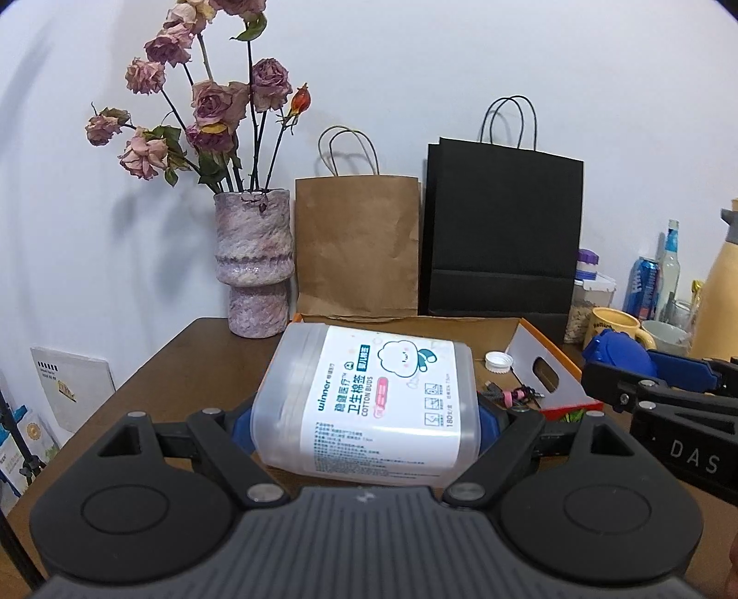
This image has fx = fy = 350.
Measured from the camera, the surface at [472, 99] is 52cm away.
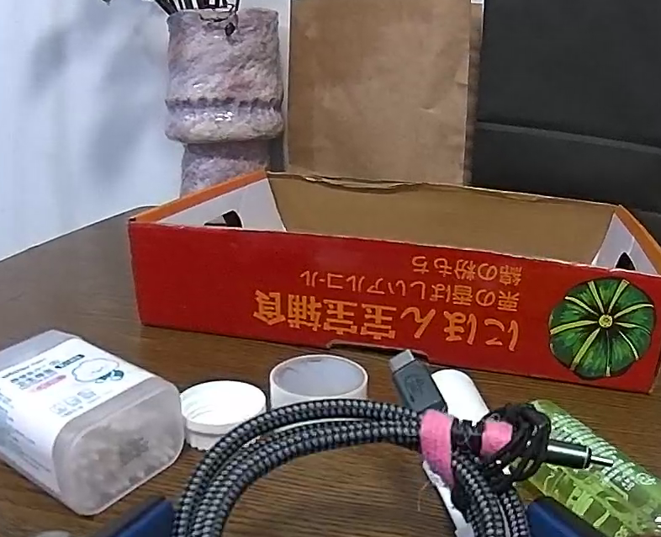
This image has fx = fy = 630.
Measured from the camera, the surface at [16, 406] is 22cm away.
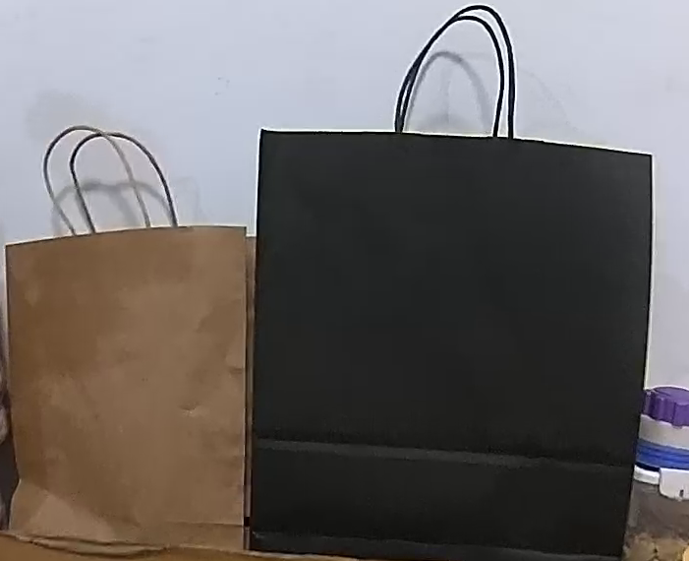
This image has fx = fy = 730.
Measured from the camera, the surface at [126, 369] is 52cm away.
